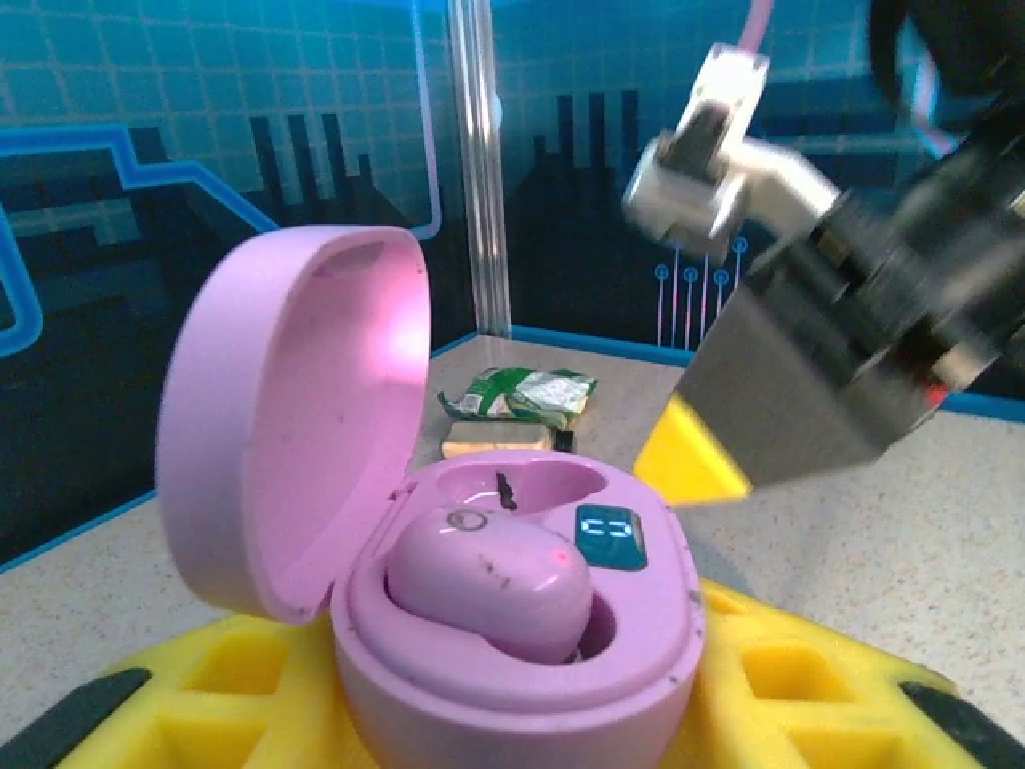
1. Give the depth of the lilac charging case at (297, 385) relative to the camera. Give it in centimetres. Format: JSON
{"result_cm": 7.1}
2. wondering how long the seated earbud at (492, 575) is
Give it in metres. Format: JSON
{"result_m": 0.021}
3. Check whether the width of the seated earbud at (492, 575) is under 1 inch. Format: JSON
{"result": true}
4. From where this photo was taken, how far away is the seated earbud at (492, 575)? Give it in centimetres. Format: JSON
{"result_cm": 5.9}
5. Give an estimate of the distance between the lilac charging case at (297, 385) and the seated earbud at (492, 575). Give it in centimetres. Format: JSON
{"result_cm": 3.2}
